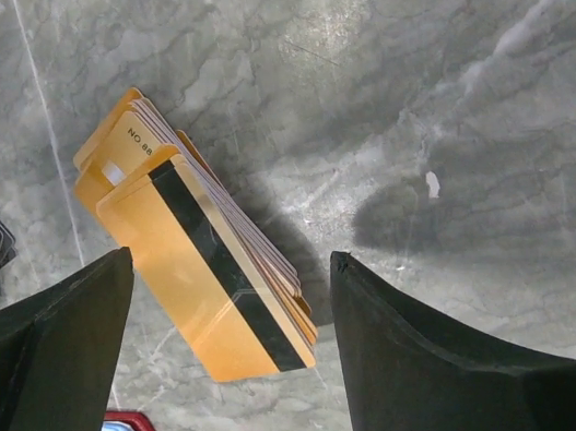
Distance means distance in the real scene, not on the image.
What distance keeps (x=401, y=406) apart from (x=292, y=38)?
10.1cm

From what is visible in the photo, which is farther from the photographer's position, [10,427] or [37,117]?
[37,117]

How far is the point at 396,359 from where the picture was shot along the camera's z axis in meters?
0.08

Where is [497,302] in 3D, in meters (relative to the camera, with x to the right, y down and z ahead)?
(0.063, 0.026, 0.151)

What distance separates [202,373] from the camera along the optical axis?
8.99 inches

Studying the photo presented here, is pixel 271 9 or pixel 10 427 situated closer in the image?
pixel 10 427

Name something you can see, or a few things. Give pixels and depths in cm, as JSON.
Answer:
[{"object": "table", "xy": [484, 83], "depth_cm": 12.3}]

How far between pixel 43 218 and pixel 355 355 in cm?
17.8

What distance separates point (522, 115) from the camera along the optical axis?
124 millimetres

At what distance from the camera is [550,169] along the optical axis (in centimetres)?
12.7

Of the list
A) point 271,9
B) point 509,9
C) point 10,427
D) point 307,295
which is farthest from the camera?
point 307,295

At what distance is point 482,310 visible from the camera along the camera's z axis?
0.15 metres

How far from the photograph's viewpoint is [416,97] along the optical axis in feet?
0.43

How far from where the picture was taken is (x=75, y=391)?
98 millimetres

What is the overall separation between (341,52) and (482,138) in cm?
4.4

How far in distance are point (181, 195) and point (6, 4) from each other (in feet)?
0.35

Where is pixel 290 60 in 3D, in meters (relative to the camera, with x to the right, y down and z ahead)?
(0.000, -0.046, 0.140)

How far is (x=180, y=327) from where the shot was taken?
19.3cm
